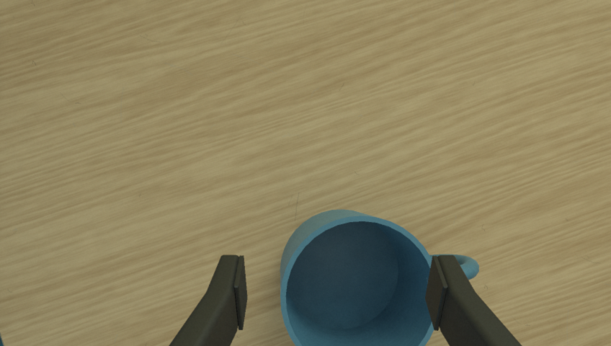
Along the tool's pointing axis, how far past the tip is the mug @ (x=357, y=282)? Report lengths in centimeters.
The mug @ (x=357, y=282): 13.6 centimeters.

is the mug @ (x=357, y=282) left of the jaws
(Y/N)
N

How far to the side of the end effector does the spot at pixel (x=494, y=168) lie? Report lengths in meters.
For the spot at pixel (x=494, y=168): 0.132 meters right.

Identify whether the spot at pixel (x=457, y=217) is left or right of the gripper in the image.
The answer is right.

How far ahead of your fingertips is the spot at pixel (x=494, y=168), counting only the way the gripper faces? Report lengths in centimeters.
About 19.1 centimeters, forward only.

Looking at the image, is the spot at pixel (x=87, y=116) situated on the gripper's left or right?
Easy: left.

